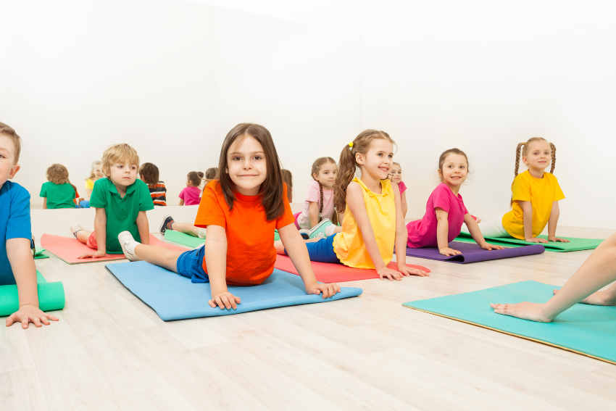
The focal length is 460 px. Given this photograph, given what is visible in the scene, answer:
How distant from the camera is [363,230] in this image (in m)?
2.40

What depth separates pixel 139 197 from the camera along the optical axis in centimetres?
307

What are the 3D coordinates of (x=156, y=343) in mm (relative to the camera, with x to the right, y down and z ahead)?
(-432, 393, 1300)

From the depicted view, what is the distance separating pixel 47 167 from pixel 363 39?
183 inches

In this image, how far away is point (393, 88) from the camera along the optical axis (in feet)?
21.7

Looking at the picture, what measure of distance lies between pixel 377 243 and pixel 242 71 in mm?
4021

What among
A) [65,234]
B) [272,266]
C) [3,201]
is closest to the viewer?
[3,201]

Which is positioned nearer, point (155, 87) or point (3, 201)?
point (3, 201)

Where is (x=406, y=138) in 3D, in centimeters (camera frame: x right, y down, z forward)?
(144, -98, 660)

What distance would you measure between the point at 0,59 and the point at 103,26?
3.63 feet

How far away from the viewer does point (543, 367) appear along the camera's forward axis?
1107 millimetres

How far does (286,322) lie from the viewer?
151cm

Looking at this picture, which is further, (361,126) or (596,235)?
(361,126)

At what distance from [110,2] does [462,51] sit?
439 cm

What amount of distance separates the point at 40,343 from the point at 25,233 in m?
0.46

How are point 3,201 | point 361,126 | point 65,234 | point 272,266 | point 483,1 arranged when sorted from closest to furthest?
point 3,201
point 272,266
point 65,234
point 483,1
point 361,126

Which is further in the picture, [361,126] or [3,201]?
[361,126]

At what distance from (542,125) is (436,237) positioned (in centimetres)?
277

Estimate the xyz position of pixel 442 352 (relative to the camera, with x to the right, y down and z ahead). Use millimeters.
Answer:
(359, 393, 1216)

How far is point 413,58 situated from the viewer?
6465mm

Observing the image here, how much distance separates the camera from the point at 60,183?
15.7ft

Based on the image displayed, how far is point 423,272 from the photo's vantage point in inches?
91.9

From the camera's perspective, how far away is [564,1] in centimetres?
492
